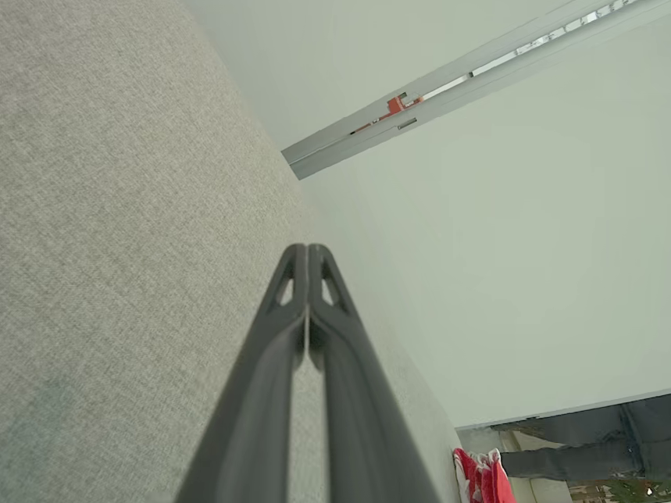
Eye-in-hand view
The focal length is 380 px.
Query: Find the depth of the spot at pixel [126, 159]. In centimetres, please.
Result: I'd say 19.5cm.
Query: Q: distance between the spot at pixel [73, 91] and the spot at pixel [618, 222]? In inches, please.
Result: Approximately 36.4in.
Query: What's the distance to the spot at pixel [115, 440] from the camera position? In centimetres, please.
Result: Roughly 14.8cm from the viewpoint.
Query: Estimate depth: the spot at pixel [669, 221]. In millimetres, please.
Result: The depth is 787mm.
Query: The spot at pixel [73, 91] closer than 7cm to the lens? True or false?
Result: false
